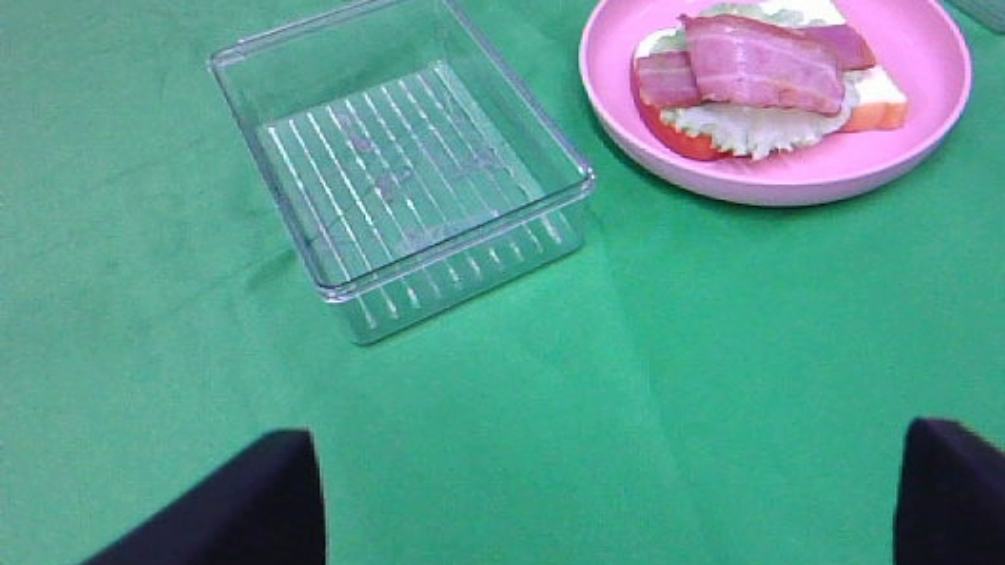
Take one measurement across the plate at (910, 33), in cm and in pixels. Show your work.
True size ≈ 20.8 cm
Opposite edges: (581, 71), (971, 71)
Size in the image = 971 − 581 = 390 px
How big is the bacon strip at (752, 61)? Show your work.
True size ≈ 7.9 cm
Opposite edges: (689, 55), (841, 71)
Size in the image = √((841 − 689)² + (71 − 55)²) = 153 px
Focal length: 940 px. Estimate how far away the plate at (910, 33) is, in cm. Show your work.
Depth = focal length × true size / size in the image = 940 × 20.8 / 390 = 50.1 cm
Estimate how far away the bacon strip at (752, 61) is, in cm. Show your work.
Depth = focal length × true size / size in the image = 940 × 7.9 / 153 = 48.5 cm
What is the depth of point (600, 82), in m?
0.518
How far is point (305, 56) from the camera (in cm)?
52.0
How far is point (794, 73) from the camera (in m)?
0.474
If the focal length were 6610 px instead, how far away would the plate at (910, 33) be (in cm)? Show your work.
Depth = focal length × true size / size in the image = 6610 × 20.8 / 390 = 352.5 cm
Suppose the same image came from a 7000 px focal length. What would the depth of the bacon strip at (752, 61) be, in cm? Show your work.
Depth = focal length × true size / size in the image = 7000 × 7.9 / 153 = 361.4 cm
